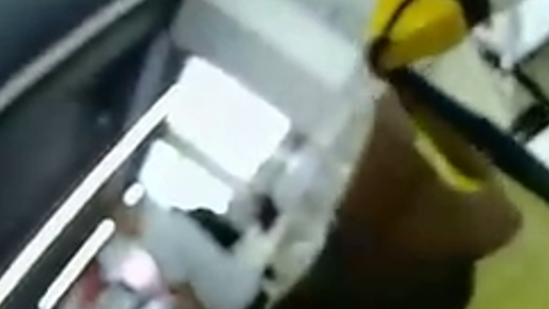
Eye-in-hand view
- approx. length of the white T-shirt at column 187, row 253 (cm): 65.6
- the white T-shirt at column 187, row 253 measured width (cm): 30.7
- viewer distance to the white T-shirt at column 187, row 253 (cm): 229.2
